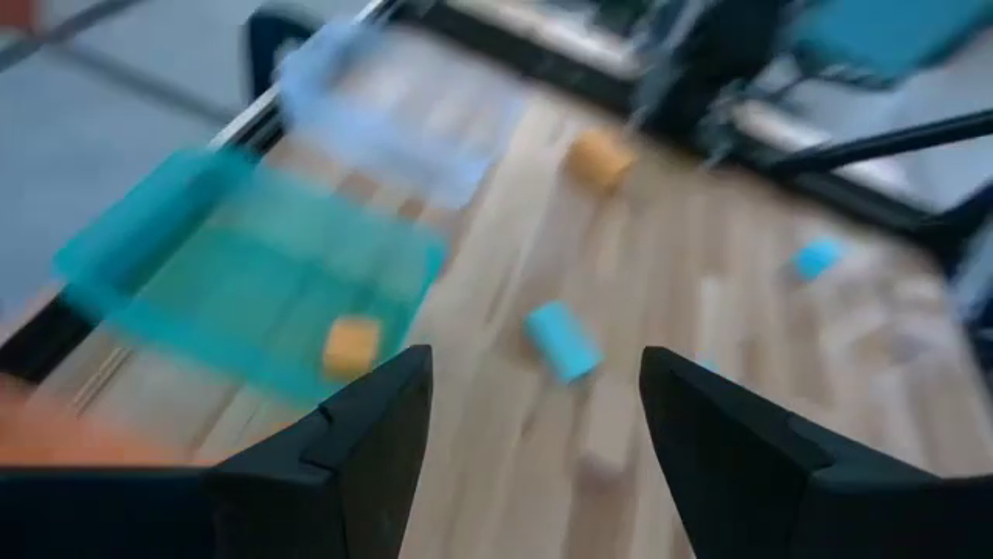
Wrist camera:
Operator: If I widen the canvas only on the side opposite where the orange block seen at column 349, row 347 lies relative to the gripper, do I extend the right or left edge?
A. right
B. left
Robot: A.
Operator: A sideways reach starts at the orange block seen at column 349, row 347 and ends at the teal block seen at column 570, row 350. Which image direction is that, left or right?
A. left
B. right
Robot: B.
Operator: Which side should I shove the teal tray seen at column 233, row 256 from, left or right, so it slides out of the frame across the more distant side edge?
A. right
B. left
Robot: B.
